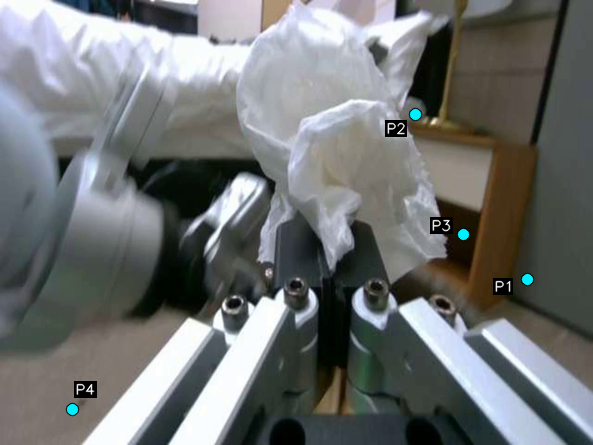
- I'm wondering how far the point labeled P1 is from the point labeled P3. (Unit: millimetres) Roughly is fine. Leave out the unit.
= 235
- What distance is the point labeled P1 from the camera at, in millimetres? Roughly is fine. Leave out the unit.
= 1066
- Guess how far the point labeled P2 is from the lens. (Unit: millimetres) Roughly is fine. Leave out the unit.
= 1203
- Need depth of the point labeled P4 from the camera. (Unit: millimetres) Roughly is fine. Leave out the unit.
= 534
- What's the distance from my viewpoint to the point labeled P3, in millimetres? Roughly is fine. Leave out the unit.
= 1150
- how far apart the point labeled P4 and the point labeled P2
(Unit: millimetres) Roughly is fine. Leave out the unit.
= 1239
